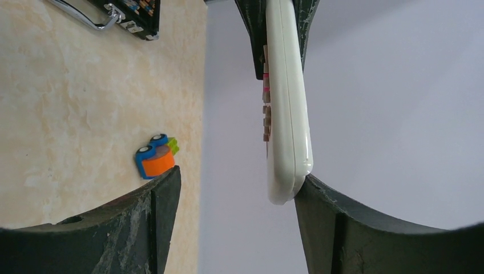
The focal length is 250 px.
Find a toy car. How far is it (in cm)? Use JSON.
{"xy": [153, 156], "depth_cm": 44.3}
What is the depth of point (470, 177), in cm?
56.1
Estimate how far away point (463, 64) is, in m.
0.600
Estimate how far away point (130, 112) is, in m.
0.435
